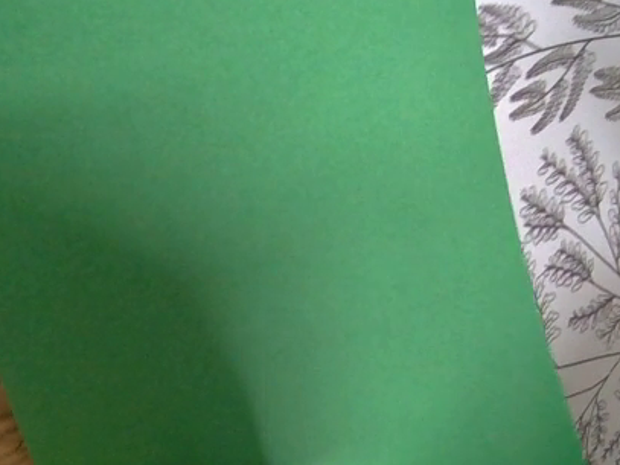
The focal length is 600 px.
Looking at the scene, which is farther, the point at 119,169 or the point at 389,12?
the point at 389,12

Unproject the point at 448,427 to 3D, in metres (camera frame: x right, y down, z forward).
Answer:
(0.028, 0.039, 0.120)

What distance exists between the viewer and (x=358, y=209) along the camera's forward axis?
0.101 meters

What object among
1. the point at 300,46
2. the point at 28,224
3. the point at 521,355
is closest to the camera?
the point at 28,224

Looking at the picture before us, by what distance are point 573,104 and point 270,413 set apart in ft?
0.307

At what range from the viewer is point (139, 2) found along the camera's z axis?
7.8 cm

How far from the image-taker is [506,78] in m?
0.123

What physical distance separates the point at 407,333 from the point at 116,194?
59 mm

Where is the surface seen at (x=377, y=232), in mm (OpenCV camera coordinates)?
(11, 0, 103)

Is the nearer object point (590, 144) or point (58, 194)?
point (58, 194)

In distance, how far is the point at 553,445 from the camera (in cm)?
14.1

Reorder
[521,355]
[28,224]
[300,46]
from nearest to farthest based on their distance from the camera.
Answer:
[28,224] < [300,46] < [521,355]

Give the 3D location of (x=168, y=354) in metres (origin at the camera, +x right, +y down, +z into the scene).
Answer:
(-0.021, 0.018, 0.084)

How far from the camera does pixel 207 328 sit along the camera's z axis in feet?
0.285

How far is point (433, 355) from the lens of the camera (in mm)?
115

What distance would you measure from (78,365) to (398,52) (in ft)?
0.234

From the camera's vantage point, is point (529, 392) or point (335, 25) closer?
point (335, 25)

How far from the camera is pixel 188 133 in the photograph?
8.2cm

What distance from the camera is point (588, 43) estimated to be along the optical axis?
0.137 metres

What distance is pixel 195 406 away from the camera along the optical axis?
8.7 centimetres

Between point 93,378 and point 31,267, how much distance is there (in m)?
0.018
